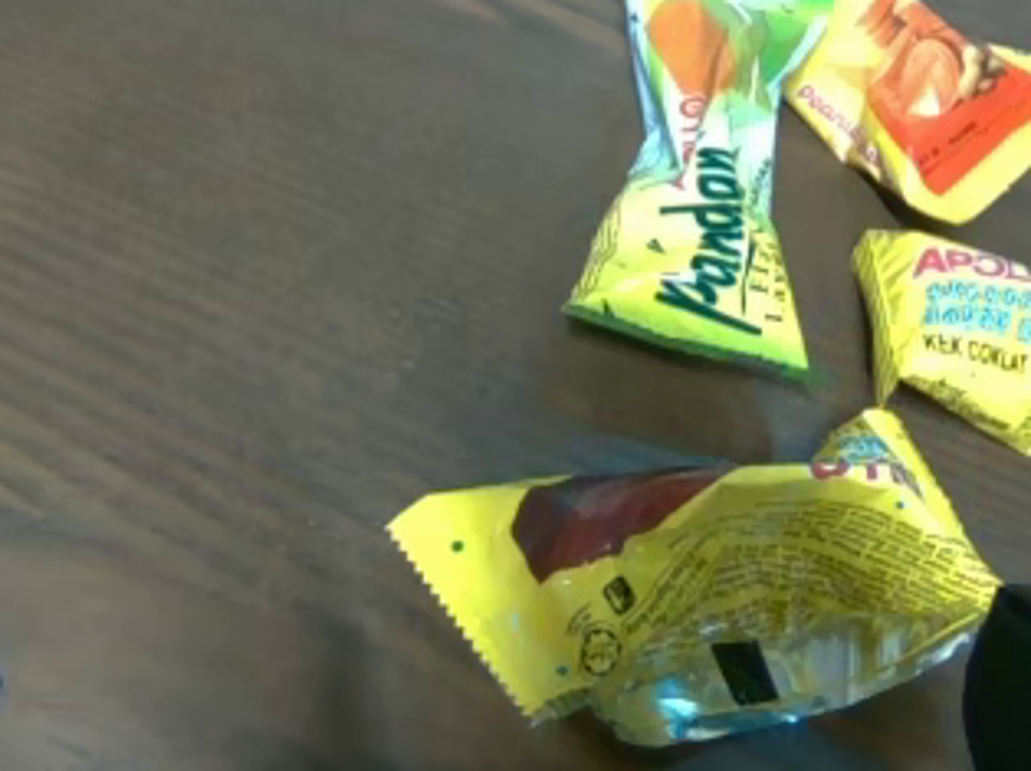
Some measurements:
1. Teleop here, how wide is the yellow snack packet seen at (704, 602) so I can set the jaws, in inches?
1.8
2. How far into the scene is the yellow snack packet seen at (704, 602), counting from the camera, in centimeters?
18.1
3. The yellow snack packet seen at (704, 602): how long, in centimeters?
9.2
